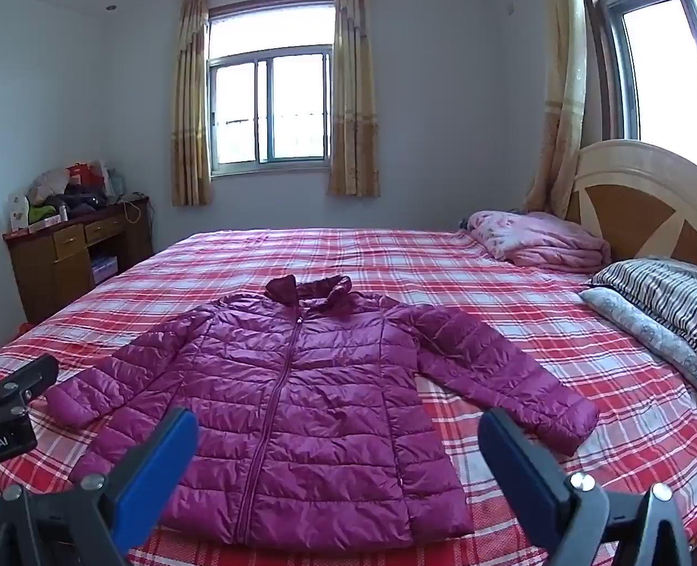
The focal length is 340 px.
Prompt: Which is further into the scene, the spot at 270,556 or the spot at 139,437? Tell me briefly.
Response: The spot at 139,437 is more distant.

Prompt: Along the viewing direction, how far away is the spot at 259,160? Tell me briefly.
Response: Roughly 245 centimetres from the viewpoint.

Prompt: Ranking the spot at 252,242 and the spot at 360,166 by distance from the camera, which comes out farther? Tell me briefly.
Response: The spot at 360,166 lies farther out.

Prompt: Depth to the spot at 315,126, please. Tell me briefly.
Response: Depth: 239 centimetres.

